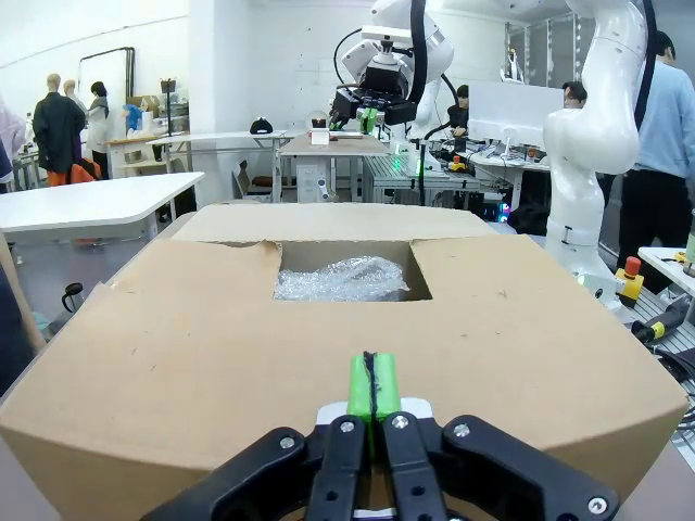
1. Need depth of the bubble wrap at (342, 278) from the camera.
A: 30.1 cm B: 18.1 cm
A
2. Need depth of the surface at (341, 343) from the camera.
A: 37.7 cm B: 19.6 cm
B
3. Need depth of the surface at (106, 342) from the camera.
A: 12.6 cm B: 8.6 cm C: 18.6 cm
C
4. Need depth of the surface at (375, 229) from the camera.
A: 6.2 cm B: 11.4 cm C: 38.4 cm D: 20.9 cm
C
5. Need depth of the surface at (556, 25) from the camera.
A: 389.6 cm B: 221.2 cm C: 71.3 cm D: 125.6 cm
A
